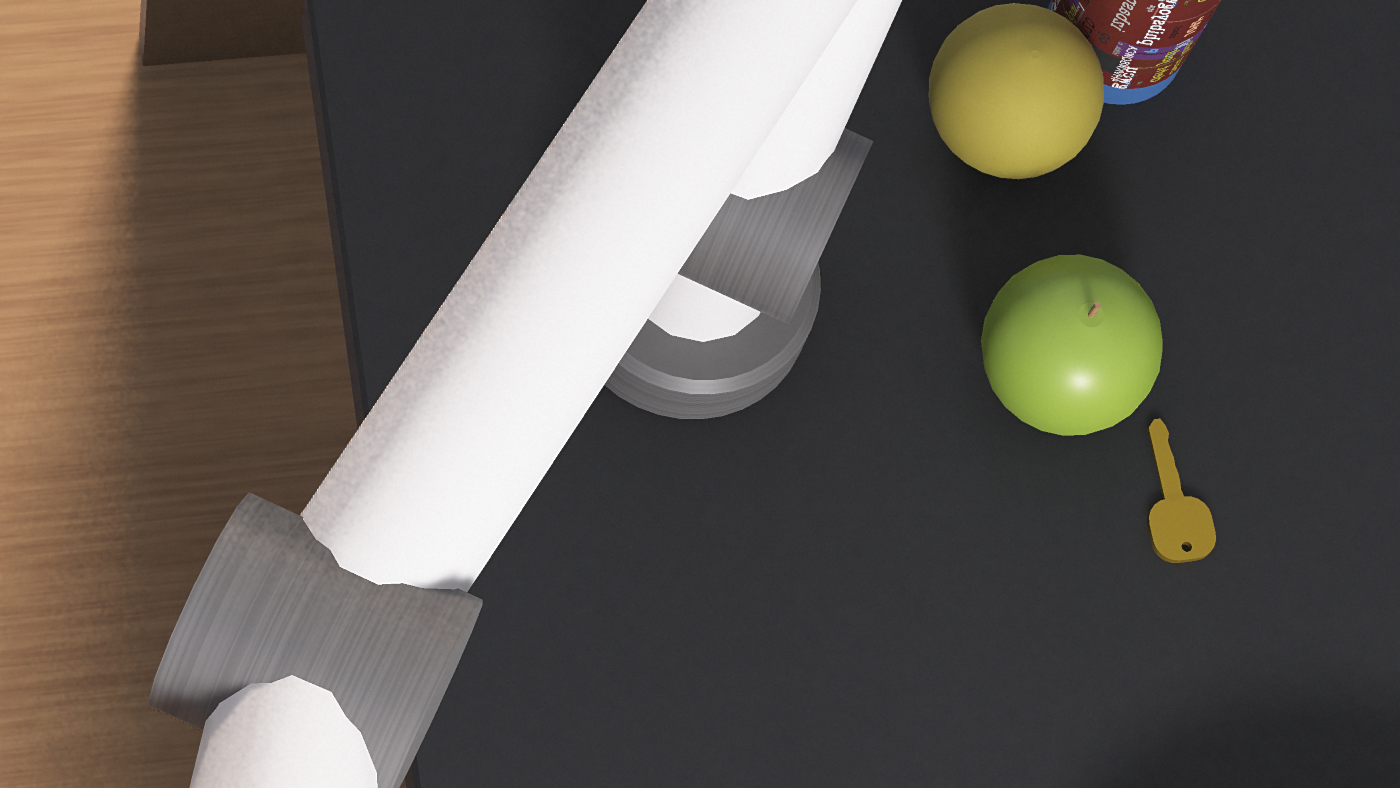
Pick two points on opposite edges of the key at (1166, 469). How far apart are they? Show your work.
Real size ≈ 5.7 cm
Endpoints: (1155, 419), (1188, 561)
Apparent size = √((1188 - 1155)² + (561 - 419)²) = 146 px
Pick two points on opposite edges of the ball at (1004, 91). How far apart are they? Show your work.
Real size ≈ 6.5 cm
Endpoints: (929, 91), (1103, 91)
Apparent size = 1103 - 929 = 174 px
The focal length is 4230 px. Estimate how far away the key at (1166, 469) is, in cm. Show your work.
Depth = focal length · real size / apparent size = 4230 · 5.7 / 146 = 165.1 cm
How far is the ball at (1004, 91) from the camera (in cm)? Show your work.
Depth = focal length · real size / apparent size = 4230 · 6.5 / 174 = 158.0 cm
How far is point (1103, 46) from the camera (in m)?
1.610
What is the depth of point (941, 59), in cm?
159.7
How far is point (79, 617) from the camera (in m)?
2.287
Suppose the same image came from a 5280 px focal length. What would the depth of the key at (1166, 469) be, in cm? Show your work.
Depth = focal length · real size / apparent size = 5280 · 5.7 / 146 = 206.1 cm
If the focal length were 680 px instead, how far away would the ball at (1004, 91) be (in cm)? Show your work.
Depth = focal length · real size / apparent size = 680 · 6.5 / 174 = 25.4 cm
